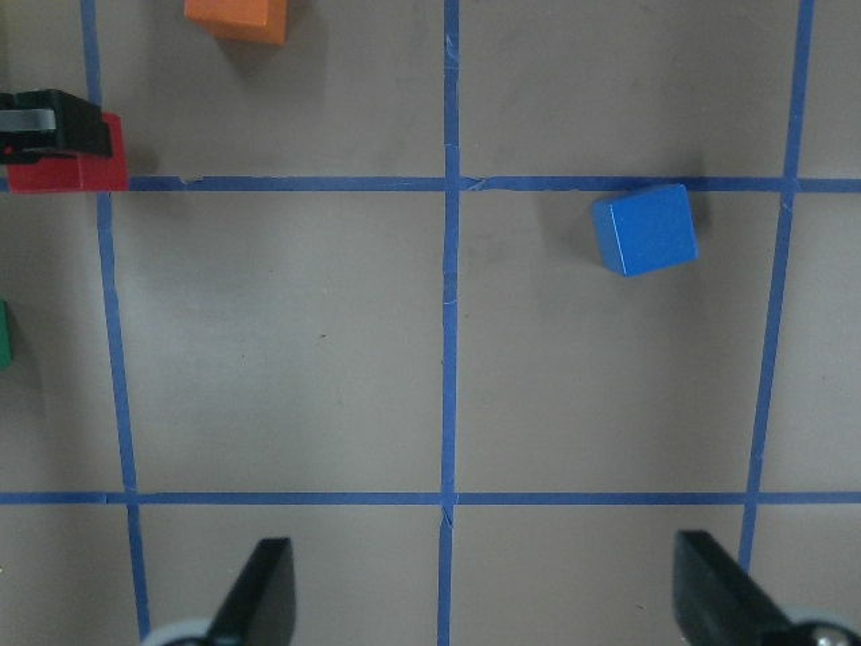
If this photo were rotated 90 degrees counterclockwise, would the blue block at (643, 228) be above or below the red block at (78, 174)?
Above
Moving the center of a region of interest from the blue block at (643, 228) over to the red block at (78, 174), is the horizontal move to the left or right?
Left
